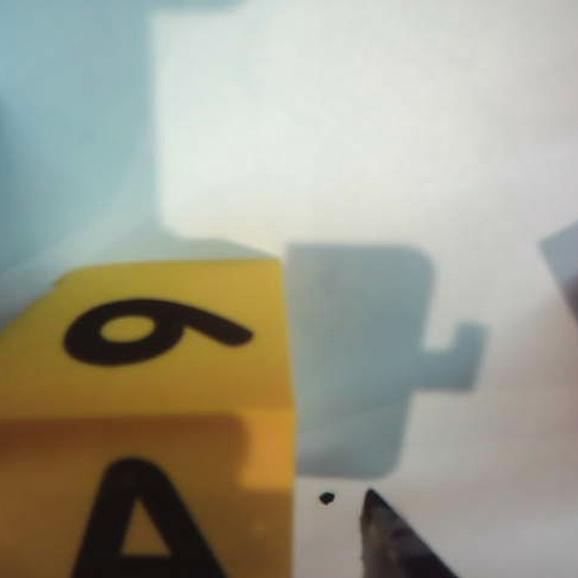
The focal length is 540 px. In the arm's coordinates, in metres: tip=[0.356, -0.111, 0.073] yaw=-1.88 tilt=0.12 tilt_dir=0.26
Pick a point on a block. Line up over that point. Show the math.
Block: pixel (116, 438)
Spot straight below the gripper: (165, 509)
Error right in the image ≈ -0.005 m
Error up in the image ≈ 0.025 m
Image right, in the arm's axes = (cos(yaw), sin(yaw)) = (cos(-1.88), sin(-1.88)) = (-0.304, -0.953)
Image up, in the arm's axes = (-sin(yaw), cos(yaw)) = (0.953, -0.304)
Move = error right × image right + error up × image up = -0.005 × (-0.304, -0.953) + 0.025 × (0.953, -0.304) = (0.025, -0.003) m
Goal = tip + move = (0.356, -0.111) + (0.025, -0.003) = (0.381, -0.114) m
Distance to move = √(0.025² + (-0.003)²) = 0.025 m
Lined up to begin with (within 0.02 m)? 0.025 ≥ 0.02, so no
